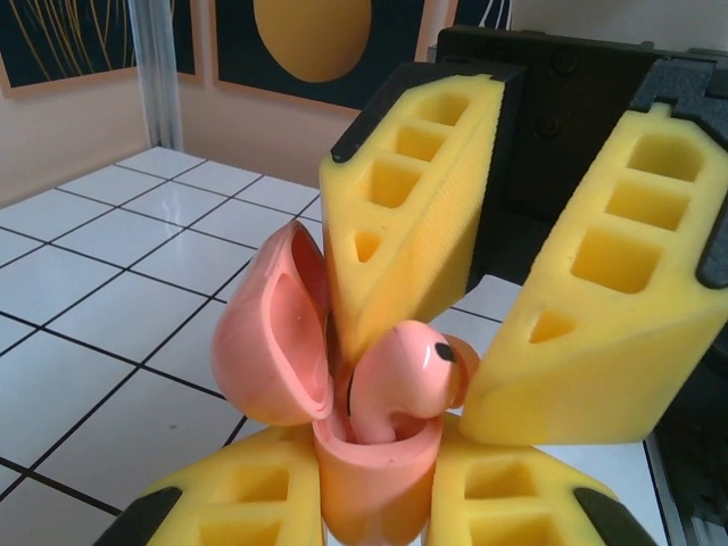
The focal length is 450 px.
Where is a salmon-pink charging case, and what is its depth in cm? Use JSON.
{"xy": [269, 340], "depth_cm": 6.2}
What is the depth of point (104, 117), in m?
0.67
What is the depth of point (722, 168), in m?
0.07
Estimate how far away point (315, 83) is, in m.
0.67
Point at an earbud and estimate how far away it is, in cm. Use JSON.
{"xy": [407, 378], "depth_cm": 6.3}
